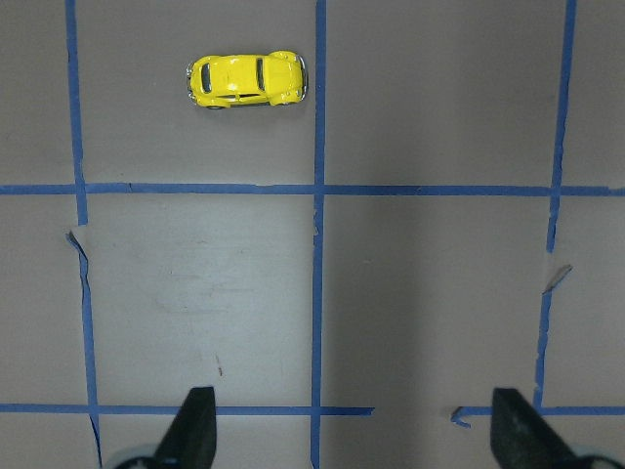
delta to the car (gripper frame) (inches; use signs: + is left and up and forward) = +3.9, +6.7, +10.8
